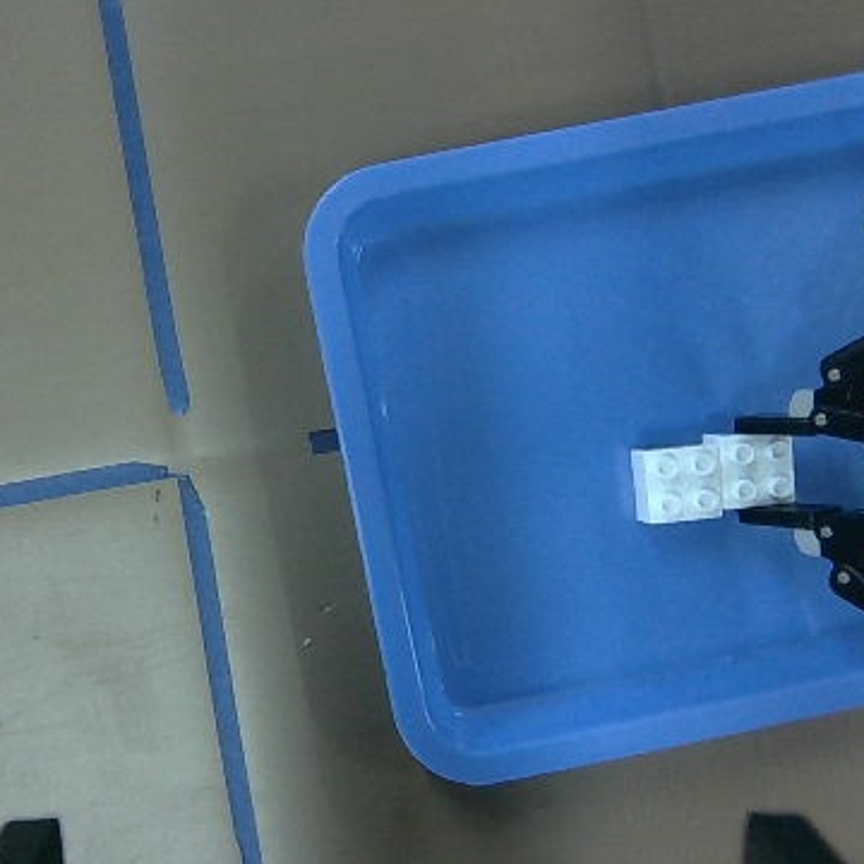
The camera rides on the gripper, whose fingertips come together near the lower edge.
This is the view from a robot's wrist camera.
* **pre-approach end effector alignment for the blue tray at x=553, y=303 (inches):** 3.6 to the right / 3.0 up
* **fingertip plane to the blue tray (inches):** 13.8
